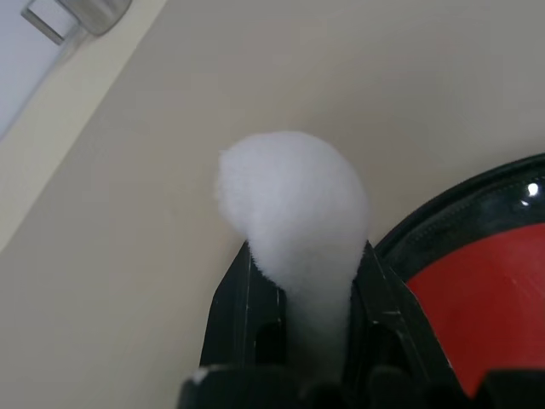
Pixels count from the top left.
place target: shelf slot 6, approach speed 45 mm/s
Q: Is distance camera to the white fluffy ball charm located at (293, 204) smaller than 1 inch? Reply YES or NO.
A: NO
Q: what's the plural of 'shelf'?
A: Shelves
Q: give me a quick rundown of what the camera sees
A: A white fluffy item sits between black gripper jaws over a plain beige surface. A round red item with a glossy black rim is partly visible at the right. Part of a metallic object shows in the top left corner.
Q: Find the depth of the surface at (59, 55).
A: 17.3 inches
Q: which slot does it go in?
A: Slot 6
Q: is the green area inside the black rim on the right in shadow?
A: The area inside that black rim is red, not green.
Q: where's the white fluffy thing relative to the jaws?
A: It is between the two black gripper jaws.
